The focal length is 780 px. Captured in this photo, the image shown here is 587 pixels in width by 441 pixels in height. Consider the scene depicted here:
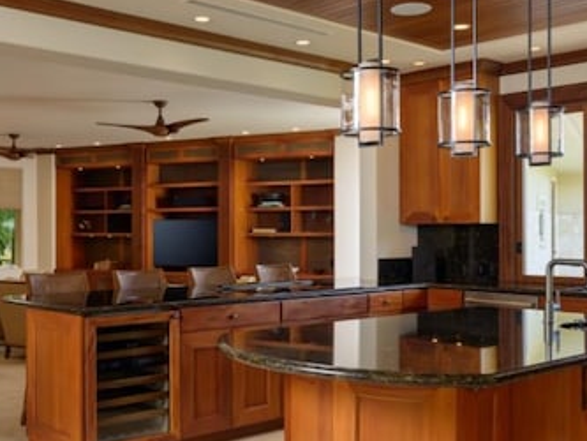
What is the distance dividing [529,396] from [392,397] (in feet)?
1.55

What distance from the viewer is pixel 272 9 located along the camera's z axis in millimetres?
4814

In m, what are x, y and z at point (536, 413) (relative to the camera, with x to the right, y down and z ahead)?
(0.79, 0.63, 2.56)

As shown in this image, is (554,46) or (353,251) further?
(353,251)

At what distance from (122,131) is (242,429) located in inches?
235

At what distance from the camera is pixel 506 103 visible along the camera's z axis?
6429mm

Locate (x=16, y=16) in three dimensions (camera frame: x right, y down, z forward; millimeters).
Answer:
(-1569, -1152, 4384)

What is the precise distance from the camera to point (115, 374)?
166 inches

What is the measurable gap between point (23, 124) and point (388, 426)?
7.87 meters

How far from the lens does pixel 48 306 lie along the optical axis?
4153 millimetres

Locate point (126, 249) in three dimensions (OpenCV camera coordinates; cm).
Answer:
(-259, 45, 1193)

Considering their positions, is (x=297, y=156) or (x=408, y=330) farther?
(x=297, y=156)

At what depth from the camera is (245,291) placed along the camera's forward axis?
5.08m

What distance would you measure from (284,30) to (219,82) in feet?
2.00

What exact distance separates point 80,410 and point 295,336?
5.43ft

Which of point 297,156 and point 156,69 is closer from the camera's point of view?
point 156,69

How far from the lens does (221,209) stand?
10.7 metres

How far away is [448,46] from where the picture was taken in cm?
579

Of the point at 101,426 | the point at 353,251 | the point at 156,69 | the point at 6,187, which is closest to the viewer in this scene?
the point at 101,426

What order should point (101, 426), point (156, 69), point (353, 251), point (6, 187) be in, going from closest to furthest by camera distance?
point (101, 426), point (156, 69), point (353, 251), point (6, 187)

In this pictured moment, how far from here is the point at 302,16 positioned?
4.98 metres

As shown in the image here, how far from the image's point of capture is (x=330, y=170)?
1042 cm

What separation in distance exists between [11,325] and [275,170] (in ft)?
15.0
